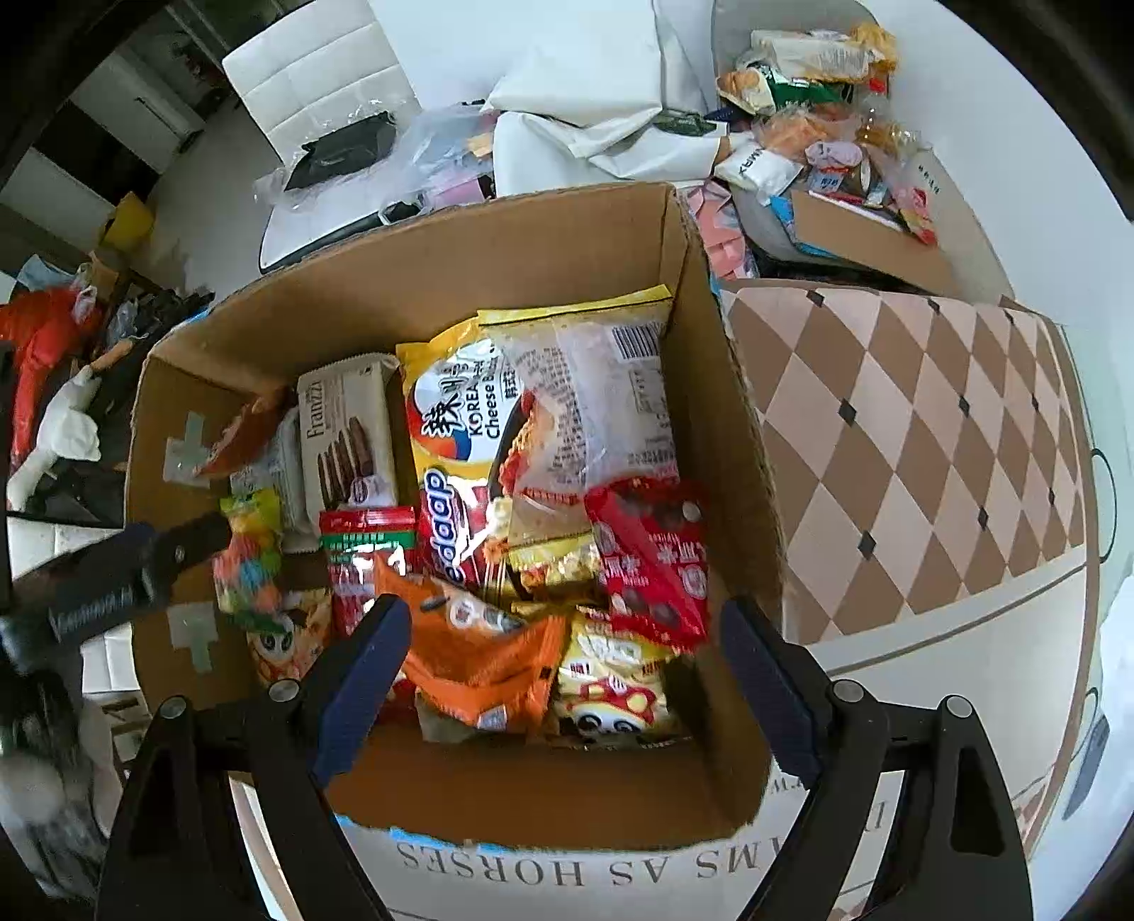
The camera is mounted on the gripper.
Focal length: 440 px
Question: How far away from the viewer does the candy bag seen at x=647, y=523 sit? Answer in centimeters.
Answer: 14.2 centimeters

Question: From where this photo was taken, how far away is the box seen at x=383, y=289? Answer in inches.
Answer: 7.3 inches

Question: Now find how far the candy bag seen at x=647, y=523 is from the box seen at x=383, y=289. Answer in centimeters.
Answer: 16.3 centimeters

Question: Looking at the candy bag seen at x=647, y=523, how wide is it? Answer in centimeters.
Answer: 3.6 centimeters

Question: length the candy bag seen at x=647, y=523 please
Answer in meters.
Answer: 0.059 meters

